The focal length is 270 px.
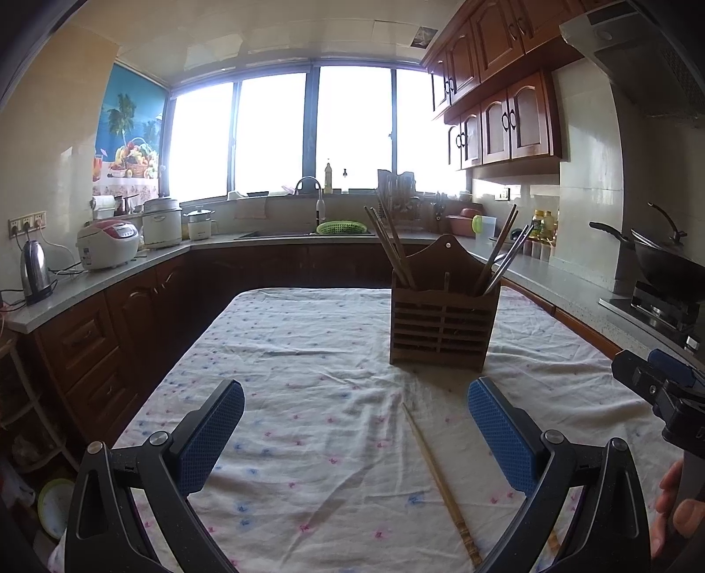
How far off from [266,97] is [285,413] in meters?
2.599

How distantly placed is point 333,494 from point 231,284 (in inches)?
61.22

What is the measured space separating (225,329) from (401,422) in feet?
1.335

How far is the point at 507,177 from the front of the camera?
1.509m

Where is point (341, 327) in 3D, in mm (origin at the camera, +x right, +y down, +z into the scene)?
(-28, 50, 548)

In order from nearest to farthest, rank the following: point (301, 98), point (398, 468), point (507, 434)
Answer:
point (507, 434) → point (398, 468) → point (301, 98)

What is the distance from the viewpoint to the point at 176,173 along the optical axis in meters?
1.878

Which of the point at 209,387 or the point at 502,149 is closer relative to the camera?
the point at 209,387

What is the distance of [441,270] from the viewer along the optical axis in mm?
417

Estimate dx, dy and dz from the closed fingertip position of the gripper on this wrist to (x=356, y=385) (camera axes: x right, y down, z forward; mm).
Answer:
(2, 81, 241)

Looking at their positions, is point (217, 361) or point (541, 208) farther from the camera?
point (541, 208)

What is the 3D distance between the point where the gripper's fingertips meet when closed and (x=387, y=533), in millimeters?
162

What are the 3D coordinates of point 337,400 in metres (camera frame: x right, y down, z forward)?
(-0.024, 0.128, 0.340)

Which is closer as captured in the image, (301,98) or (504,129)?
(504,129)

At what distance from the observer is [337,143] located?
210.0cm

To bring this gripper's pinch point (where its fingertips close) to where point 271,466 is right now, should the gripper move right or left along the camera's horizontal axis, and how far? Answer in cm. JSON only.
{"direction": "left", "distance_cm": 8.4}

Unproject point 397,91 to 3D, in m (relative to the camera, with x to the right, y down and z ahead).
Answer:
(0.380, -1.929, 1.920)

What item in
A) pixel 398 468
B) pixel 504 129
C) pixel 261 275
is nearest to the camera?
pixel 398 468

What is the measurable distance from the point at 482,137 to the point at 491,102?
25.2cm

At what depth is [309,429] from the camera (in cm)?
28.9

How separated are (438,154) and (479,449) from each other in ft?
8.248

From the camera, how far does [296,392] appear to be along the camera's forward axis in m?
0.350

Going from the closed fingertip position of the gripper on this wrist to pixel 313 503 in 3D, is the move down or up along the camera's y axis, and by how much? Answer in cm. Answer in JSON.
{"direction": "down", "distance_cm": 14.4}

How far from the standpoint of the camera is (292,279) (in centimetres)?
156.7

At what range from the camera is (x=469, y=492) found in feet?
0.643

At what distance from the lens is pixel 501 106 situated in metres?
1.031

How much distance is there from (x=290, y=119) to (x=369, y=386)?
2426mm
